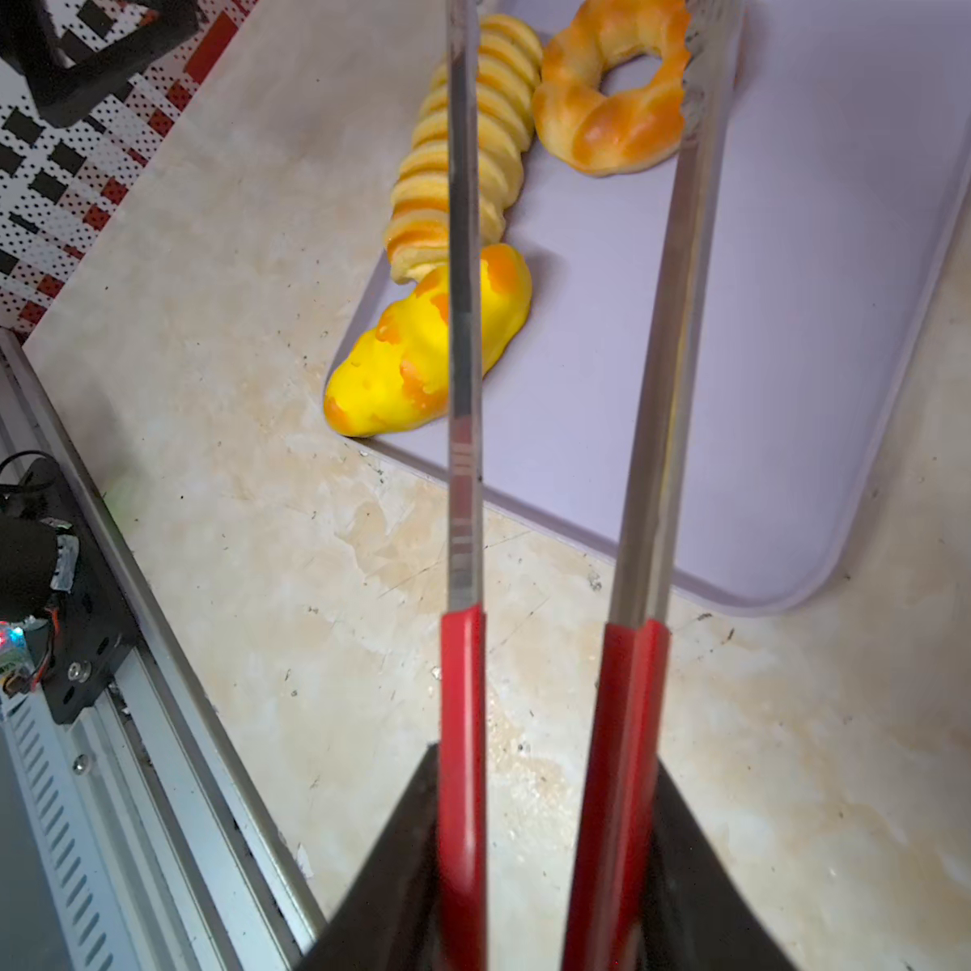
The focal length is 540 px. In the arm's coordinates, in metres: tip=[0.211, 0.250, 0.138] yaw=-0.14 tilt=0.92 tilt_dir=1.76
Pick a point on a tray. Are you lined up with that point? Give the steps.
Tray: pixel (870, 82)
Spot straight below the gripper: (663, 743)
Offset right in the image ≈ 0.116 m
Offset up in the image ≈ 0.245 m
Image right, in the arm's axes = (cos(yaw), sin(yaw)) = (cos(-0.14), sin(-0.14)) = (0.990, -0.140)
Image up, in the arm's axes = (-sin(yaw), cos(yaw)) = (0.140, 0.990)
Move = offset right × image right + offset up × image up = 0.116 × (0.990, -0.140) + 0.245 × (0.140, 0.990) = (0.149, 0.226) m
Target = tip + move = (0.211, 0.250) + (0.149, 0.226) = (0.360, 0.476) m
Distance to move = √(0.149² + 0.226²) = 0.271 m
Lined up (within 0.02 m)? 0.271 ≥ 0.02, so no
